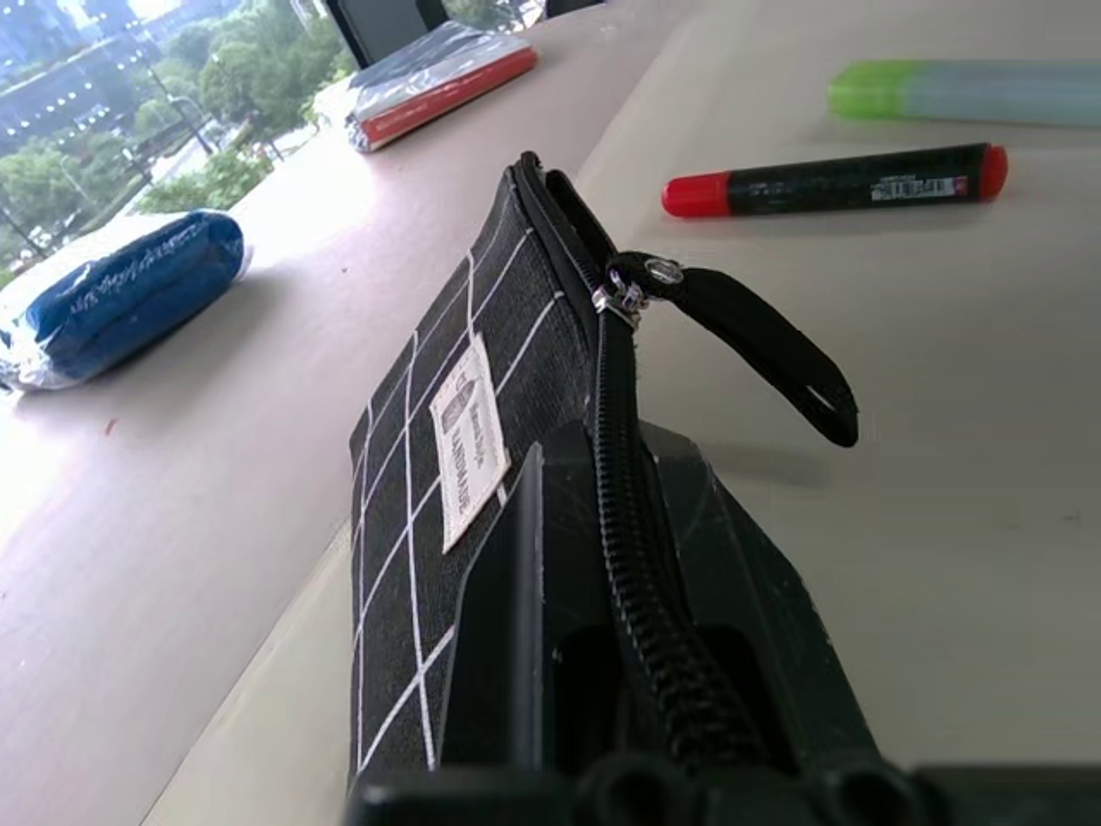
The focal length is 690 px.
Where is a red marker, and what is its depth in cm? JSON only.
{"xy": [953, 172], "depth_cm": 21.5}
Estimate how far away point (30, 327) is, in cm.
37.2
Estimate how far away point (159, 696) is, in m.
0.211
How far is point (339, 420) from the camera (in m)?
0.281
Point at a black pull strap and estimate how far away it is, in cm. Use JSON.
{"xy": [725, 305], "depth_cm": 11.6}
